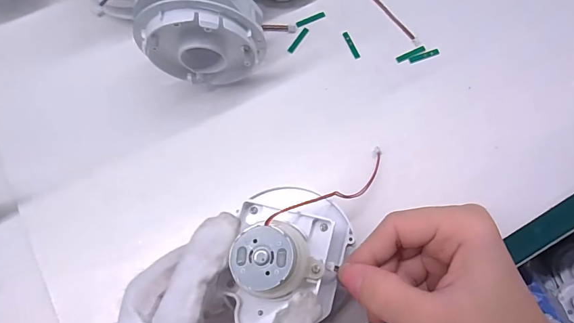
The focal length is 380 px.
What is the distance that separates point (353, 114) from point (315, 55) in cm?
5.0

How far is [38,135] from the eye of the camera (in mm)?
271

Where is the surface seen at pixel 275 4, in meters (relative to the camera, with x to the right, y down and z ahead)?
(-0.005, -0.113, 0.277)

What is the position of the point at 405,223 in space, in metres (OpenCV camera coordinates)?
(0.055, 0.028, 0.165)

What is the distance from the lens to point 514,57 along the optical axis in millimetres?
232

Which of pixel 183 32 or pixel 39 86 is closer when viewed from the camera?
pixel 183 32

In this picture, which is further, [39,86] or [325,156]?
[39,86]

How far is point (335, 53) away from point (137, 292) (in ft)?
0.611

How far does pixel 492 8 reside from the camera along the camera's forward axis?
242 mm

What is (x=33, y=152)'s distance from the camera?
26.8cm

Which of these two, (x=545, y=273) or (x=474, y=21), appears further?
(x=545, y=273)

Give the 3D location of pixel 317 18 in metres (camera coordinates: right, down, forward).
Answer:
(0.024, -0.102, 0.269)

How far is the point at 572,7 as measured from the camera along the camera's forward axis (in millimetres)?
227

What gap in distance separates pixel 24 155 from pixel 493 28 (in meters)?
0.317

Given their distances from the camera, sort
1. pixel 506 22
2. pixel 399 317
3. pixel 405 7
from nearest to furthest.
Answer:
pixel 399 317, pixel 506 22, pixel 405 7

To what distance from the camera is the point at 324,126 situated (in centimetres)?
25.3

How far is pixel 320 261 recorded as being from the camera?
16.2 cm

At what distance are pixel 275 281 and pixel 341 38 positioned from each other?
0.182m

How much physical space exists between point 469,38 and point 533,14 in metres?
0.046

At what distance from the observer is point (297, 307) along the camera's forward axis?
14.6cm

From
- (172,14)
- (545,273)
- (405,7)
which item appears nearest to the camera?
(172,14)

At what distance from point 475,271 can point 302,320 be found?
0.241 feet

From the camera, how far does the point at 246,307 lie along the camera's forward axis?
165 mm
